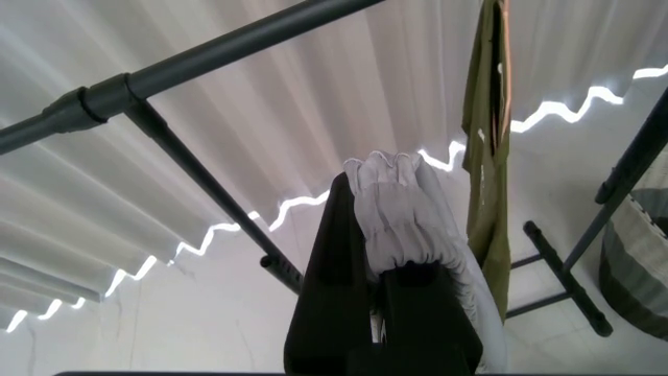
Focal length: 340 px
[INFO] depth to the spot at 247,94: 106.3 cm
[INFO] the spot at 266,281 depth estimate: 145.9 cm
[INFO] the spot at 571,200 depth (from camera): 126.0 cm
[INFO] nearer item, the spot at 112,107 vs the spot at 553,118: the spot at 112,107
